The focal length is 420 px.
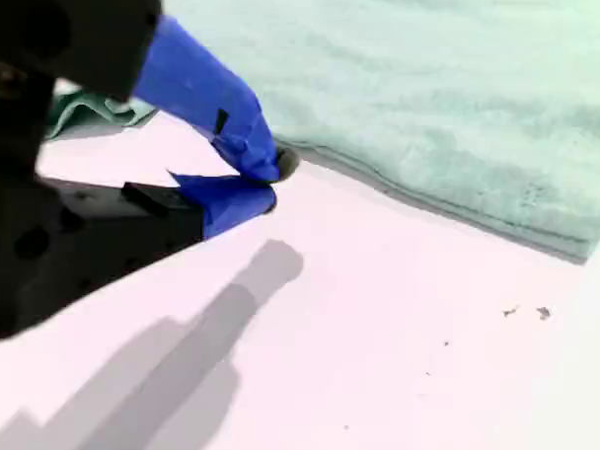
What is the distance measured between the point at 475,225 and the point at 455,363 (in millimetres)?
52

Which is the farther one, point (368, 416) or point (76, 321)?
point (76, 321)

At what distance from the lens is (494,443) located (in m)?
0.100

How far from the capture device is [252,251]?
17.0 centimetres

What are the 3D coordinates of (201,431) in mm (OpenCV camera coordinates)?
(-28, 65, 128)

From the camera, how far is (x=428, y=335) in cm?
12.2

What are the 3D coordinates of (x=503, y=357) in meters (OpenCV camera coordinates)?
(0.053, 0.038, 0.112)

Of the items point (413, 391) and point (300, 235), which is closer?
point (413, 391)

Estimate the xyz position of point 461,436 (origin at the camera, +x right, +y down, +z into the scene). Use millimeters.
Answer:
(38, 55, 103)

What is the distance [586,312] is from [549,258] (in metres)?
0.020

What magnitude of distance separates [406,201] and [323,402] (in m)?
0.081

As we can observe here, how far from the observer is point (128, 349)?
158mm

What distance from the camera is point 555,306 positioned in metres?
0.115

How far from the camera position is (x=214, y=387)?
0.136 metres

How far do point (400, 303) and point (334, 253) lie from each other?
0.033 meters

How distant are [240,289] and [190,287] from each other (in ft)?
0.073

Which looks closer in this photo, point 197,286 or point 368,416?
point 368,416

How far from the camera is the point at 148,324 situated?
16.3 centimetres

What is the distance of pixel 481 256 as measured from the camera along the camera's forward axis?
0.133 metres

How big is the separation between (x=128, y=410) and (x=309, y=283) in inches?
2.78

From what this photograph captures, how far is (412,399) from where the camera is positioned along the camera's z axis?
0.369 feet
